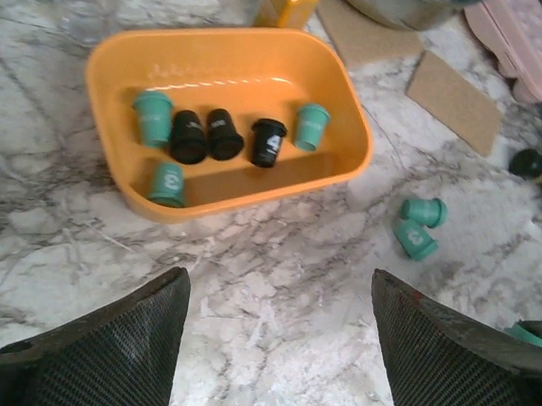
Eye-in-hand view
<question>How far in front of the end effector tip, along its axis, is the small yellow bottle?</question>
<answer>It's 33.4 cm.</answer>
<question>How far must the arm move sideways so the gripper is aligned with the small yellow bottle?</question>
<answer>About 1.0 cm right, I think.</answer>
